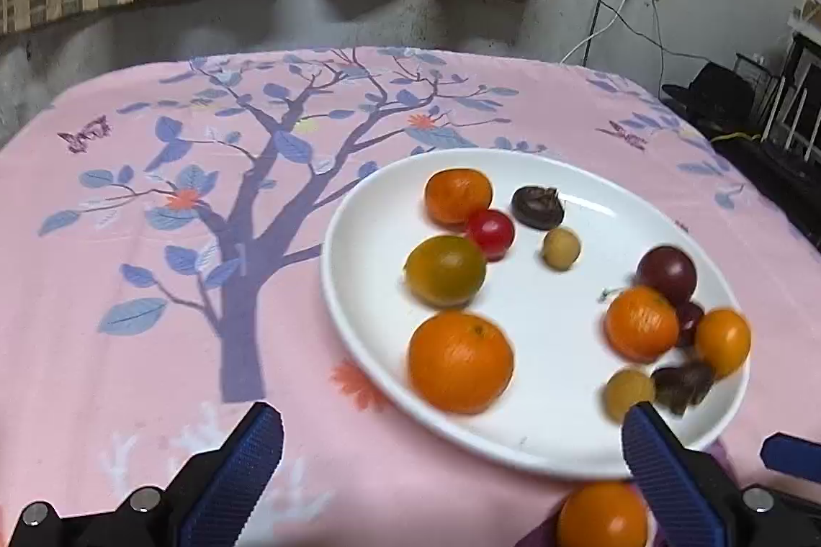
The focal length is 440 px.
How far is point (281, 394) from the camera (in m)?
0.189
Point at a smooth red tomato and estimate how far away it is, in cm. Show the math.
Pixel: (491, 228)
Endpoints: (475, 212), (508, 248)
Size in the image = sqrt((508 - 475)^2 + (248 - 212)^2) = 49 px
Physical size ≈ 3.0 cm
Depth = focal length * physical size / size in the image = 440 * 3.0 / 49 = 26.9 cm
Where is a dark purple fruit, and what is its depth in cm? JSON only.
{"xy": [667, 270], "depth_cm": 25.1}
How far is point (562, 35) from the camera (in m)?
1.020
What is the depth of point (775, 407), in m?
0.227
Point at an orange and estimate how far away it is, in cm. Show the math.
Pixel: (459, 355)
Endpoints: (408, 356), (513, 368)
Size in the image = sqrt((513 - 408)^2 + (368 - 356)^2) = 106 px
Physical size ≈ 4.4 cm
Depth = focal length * physical size / size in the image = 440 * 4.4 / 106 = 18.3 cm
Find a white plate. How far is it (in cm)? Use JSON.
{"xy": [547, 426], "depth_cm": 19.6}
